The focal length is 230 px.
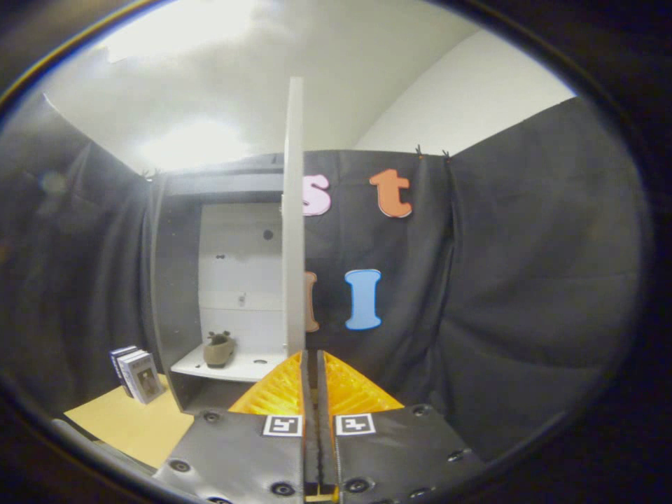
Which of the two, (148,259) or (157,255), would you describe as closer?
(157,255)

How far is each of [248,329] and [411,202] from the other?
84.4cm

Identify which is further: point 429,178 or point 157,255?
point 429,178

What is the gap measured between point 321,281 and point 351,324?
9.63 inches

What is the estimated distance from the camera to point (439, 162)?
93.1 cm

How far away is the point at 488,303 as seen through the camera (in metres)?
0.707

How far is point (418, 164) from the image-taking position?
93.9 centimetres

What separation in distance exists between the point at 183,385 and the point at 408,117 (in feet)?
6.206

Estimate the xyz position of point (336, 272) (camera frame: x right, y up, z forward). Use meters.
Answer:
(0.002, -0.096, 0.931)

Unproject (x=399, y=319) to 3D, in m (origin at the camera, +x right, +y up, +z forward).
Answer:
(0.270, -0.319, 0.897)

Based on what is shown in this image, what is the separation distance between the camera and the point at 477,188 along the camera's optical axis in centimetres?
78.7

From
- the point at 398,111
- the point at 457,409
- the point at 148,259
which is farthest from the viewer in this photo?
the point at 398,111

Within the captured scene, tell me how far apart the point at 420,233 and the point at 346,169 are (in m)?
0.449

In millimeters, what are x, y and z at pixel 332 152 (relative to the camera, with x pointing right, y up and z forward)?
(-7, 529, 971)

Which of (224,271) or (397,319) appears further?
(397,319)

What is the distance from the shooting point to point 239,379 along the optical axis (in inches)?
17.41

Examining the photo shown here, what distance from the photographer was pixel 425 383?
2.878ft

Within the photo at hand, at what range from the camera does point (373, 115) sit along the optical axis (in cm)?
154.4

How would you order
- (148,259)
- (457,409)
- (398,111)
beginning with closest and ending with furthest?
(457,409)
(148,259)
(398,111)

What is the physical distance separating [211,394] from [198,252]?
56.4 cm

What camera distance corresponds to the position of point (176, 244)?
535 millimetres

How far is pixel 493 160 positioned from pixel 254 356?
1172 mm

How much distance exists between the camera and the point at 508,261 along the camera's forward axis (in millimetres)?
647
